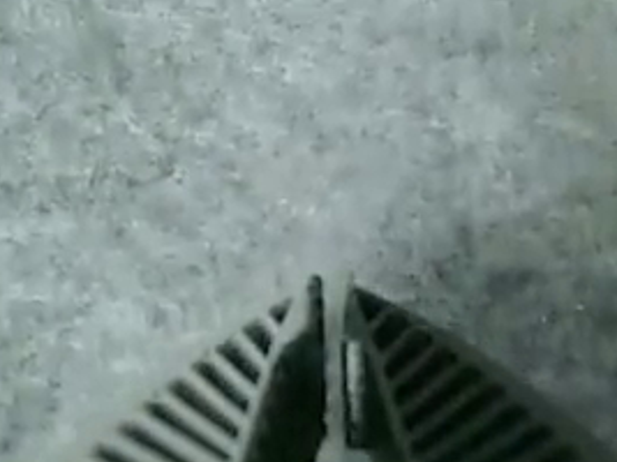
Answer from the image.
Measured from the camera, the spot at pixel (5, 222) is 0.185 meters away.
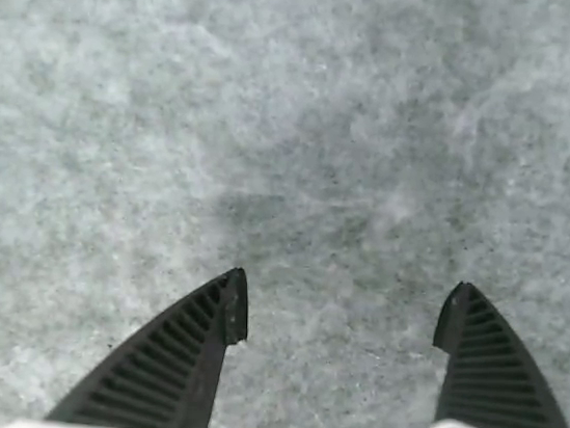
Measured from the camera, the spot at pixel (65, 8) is 0.117 meters away.
